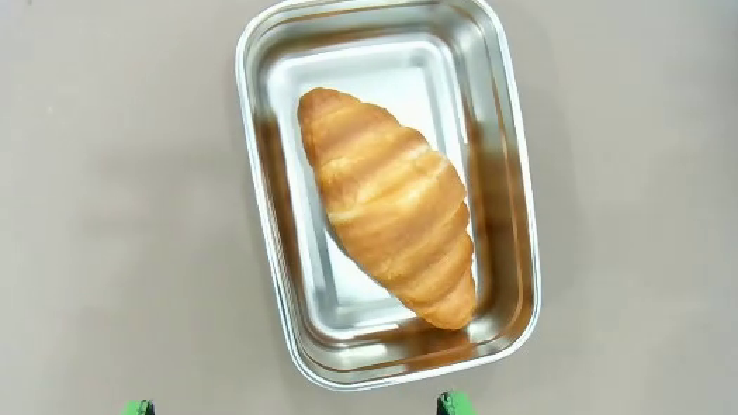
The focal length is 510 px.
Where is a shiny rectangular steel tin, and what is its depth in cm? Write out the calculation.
Position in the image: (418, 52)
Edge pixels: (258, 205), (526, 160)
Size in the image = sqrt((526 - 258)**2 + (205 - 160)**2) = 272 px
Physical size ~ 14.0 cm
Distance = focal length * physical size / size in the image = 510 * 14.0 / 272 = 26.2 cm
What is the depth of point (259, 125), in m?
0.26
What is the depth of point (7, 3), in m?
0.25
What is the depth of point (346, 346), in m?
0.30
